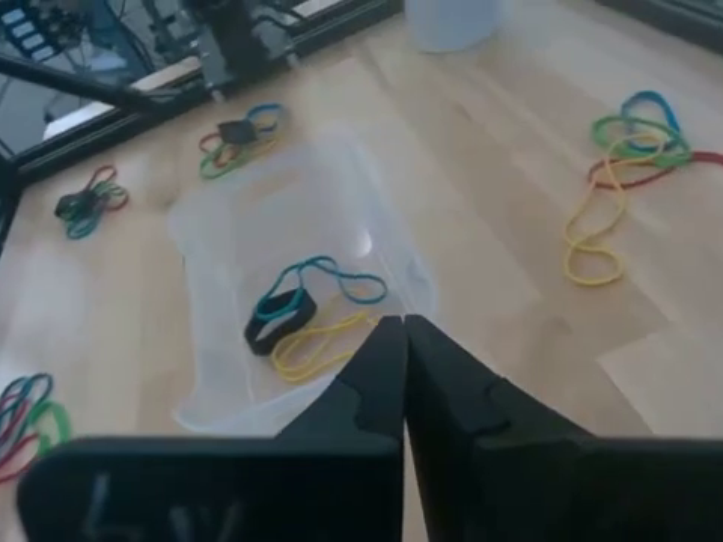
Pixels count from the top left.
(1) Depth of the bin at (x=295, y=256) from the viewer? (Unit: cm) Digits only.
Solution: 39.7
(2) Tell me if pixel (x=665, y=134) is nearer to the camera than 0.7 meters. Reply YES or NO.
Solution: YES.
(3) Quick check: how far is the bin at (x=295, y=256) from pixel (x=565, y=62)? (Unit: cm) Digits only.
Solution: 31.6
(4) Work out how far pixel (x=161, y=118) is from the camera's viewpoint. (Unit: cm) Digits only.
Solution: 64.4
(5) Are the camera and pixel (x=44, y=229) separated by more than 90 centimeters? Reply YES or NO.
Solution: NO.
